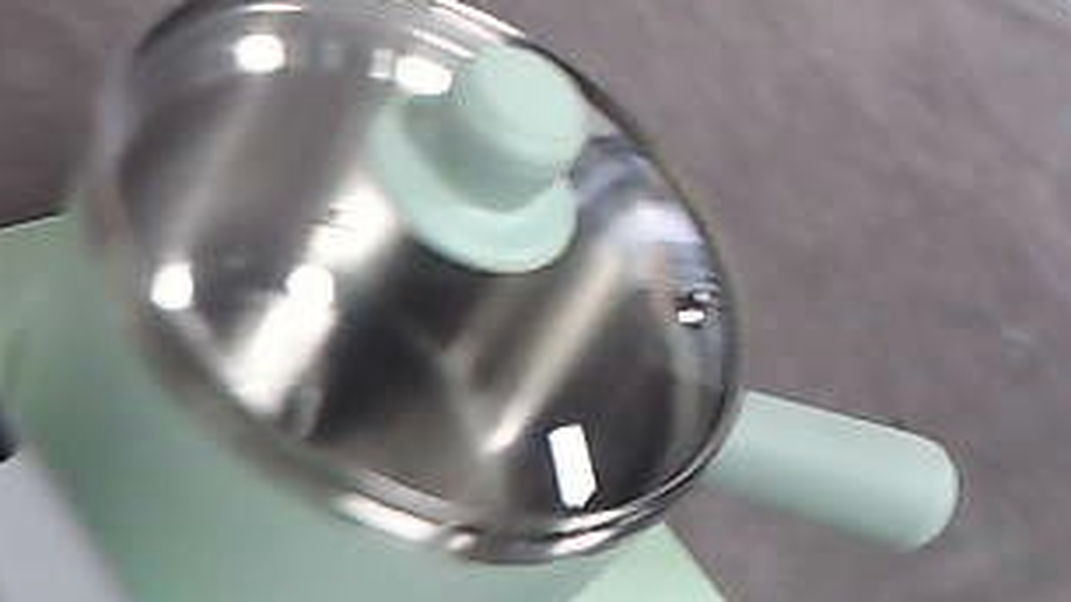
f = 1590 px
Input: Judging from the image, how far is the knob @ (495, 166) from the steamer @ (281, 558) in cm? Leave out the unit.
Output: 9.1
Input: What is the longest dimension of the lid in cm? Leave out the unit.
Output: 15.2
